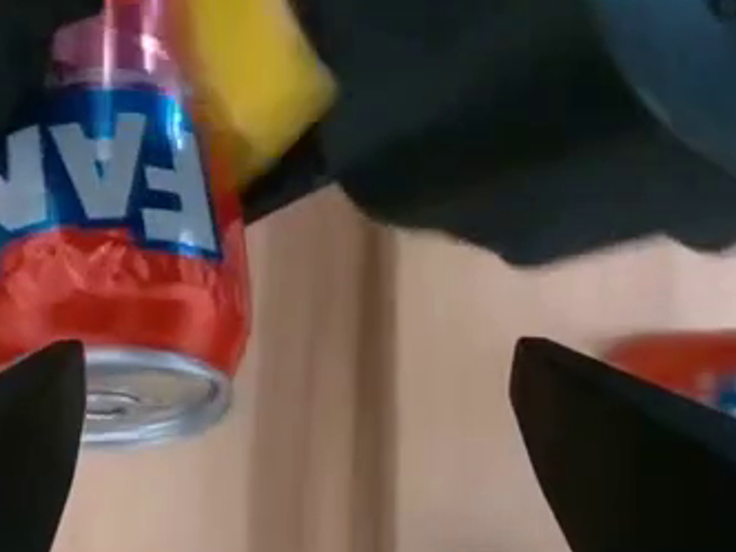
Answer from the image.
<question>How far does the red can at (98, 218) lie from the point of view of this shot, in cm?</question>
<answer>12.8 cm</answer>
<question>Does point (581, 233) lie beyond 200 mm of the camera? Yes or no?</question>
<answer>no</answer>
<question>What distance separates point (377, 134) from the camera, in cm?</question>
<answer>7.5 cm</answer>
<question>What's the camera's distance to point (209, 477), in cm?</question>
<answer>30.5 cm</answer>
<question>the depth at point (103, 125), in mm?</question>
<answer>136 mm</answer>
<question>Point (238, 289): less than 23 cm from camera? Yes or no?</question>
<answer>yes</answer>
